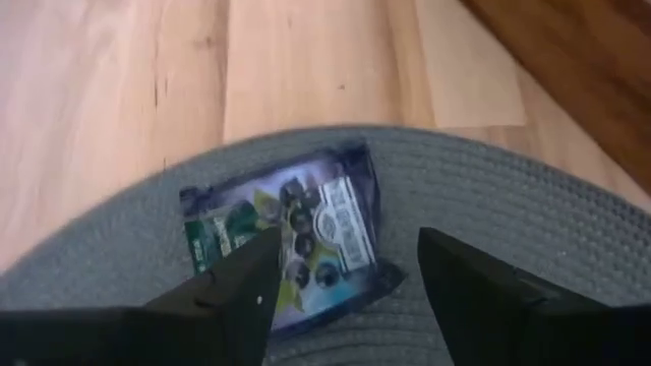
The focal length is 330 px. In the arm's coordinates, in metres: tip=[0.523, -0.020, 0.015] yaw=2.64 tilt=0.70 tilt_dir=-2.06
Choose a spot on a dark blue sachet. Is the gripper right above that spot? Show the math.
Dark blue sachet: pixel (290, 244)
Spot straight below the gripper: (352, 244)
Error right in the image: about -0.022 m
Error up in the image: about 0.001 m
Image right, in the arm's axes = (cos(yaw), sin(yaw)) = (cos(2.64), sin(2.64)) = (-0.877, 0.481)
Image up, in the arm's axes = (-sin(yaw), cos(yaw)) = (-0.481, -0.877)
Move = error right * image right + error up * image up = -0.022 * (-0.877, 0.481) + 0.001 * (-0.481, -0.877) = (0.019, -0.011) m
Goal = tip + move = (0.523, -0.020) + (0.019, -0.011) = (0.542, -0.031) m
Distance to move = sqrt(0.019^2 + (-0.011)^2) = 0.022 m
Lined up (within 0.02 m)? 0.022 >= 0.02, so no
